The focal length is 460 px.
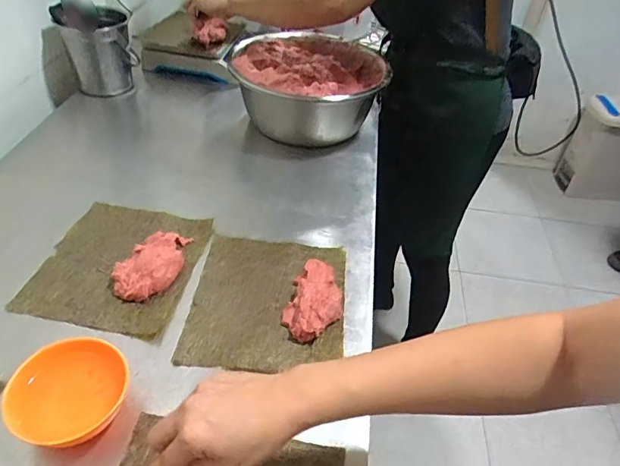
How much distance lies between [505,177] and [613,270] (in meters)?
0.623

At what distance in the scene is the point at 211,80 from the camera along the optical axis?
39.79 inches

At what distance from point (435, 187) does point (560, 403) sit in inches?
32.92

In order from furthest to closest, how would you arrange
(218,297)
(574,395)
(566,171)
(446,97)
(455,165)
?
1. (566,171)
2. (455,165)
3. (446,97)
4. (218,297)
5. (574,395)

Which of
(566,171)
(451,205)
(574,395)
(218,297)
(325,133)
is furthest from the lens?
(566,171)

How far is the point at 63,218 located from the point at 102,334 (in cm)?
24.6

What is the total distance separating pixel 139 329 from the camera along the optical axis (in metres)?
0.531

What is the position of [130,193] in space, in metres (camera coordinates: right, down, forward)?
(-0.285, -0.062, 0.737)

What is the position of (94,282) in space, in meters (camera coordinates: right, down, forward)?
(-0.270, 0.062, 0.581)

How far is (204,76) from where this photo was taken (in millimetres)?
1008

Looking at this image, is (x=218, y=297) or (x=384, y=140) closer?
(x=218, y=297)

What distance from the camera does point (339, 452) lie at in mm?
447

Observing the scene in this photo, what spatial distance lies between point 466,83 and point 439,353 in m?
0.708

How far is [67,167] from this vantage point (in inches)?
30.58

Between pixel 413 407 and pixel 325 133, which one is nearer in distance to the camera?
pixel 413 407

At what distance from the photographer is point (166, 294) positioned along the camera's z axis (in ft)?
1.871

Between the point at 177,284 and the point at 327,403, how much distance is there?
0.308 m

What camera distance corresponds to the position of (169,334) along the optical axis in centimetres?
53.1

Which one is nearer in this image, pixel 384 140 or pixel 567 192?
pixel 384 140

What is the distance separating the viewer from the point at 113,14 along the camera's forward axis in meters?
0.932

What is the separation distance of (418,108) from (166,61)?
54.9cm

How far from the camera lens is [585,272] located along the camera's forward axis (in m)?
1.809

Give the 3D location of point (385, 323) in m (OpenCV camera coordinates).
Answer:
(0.258, 0.310, 1.585)
